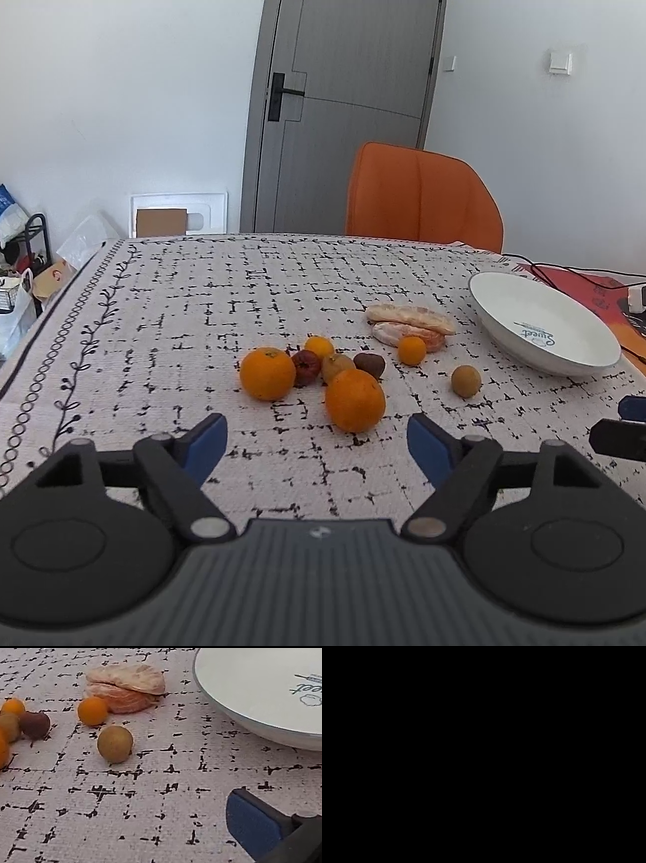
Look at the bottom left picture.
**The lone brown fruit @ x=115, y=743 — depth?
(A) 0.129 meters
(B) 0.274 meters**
(B) 0.274 meters

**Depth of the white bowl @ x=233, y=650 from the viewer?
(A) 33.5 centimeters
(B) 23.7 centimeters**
(A) 33.5 centimeters

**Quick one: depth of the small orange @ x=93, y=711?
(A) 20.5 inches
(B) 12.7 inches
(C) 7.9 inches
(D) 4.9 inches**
(B) 12.7 inches

